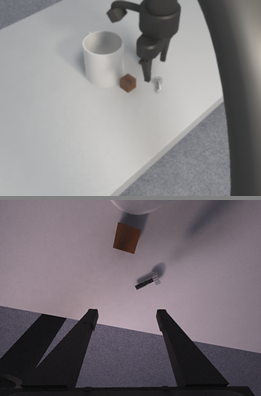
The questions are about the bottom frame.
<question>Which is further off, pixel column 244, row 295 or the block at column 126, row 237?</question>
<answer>Pixel column 244, row 295 sits farther back.</answer>
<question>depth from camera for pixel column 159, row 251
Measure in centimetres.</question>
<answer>It's about 16.2 cm away.</answer>
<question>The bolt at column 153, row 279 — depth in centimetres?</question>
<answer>Around 16.4 cm.</answer>
